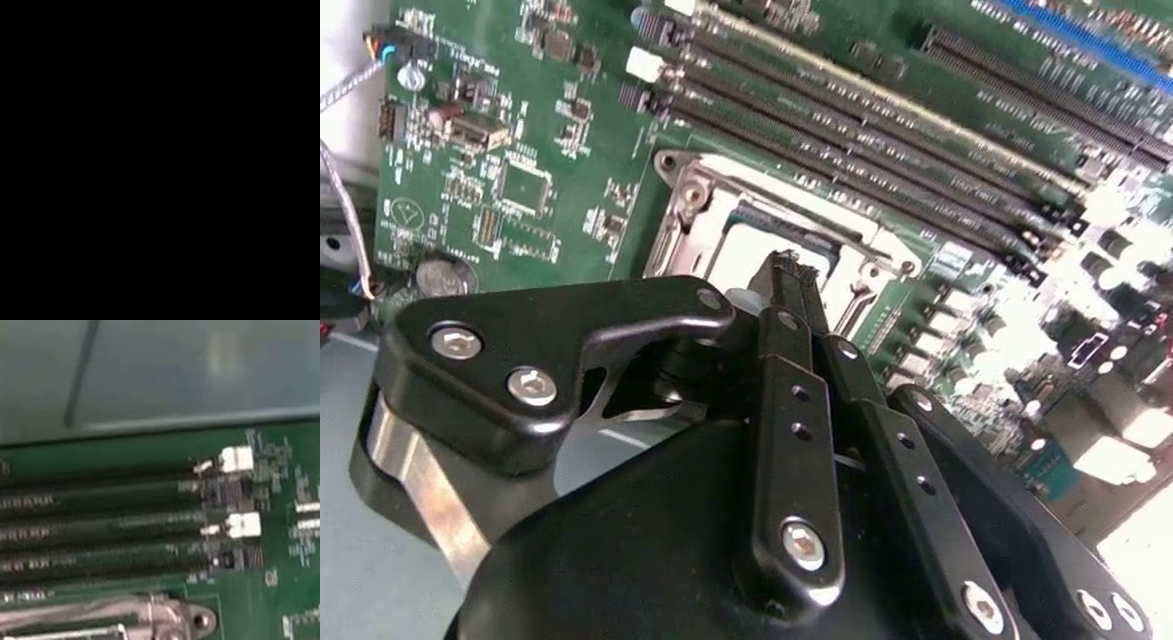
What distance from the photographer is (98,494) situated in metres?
0.20

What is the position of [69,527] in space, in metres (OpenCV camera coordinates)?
(-0.029, 0.015, 0.198)

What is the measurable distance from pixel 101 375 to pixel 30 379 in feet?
0.06

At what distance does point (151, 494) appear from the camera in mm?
205

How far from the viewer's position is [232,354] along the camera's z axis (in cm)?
15.3

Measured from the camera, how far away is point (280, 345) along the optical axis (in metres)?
0.15

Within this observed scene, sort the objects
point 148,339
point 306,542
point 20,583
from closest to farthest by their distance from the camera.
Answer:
point 148,339 → point 20,583 → point 306,542

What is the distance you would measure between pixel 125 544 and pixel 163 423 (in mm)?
41

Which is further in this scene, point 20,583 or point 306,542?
point 306,542

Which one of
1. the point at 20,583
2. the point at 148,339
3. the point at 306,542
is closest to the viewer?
the point at 148,339

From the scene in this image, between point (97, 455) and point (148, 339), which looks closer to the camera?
point (148, 339)

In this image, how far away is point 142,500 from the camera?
0.668ft

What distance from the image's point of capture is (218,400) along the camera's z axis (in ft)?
0.63

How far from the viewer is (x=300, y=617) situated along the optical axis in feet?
0.70

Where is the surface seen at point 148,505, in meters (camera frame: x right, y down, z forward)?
(-0.004, 0.009, 0.204)

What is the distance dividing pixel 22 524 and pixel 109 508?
29 mm

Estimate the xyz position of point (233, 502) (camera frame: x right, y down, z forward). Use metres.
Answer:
(0.022, 0.007, 0.198)

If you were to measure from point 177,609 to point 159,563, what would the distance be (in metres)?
0.02

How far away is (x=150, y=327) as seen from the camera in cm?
12.9

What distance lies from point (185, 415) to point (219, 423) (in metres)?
0.02

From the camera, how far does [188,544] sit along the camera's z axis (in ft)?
0.67

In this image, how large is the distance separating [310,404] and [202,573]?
0.210 ft

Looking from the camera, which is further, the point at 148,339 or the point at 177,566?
the point at 177,566
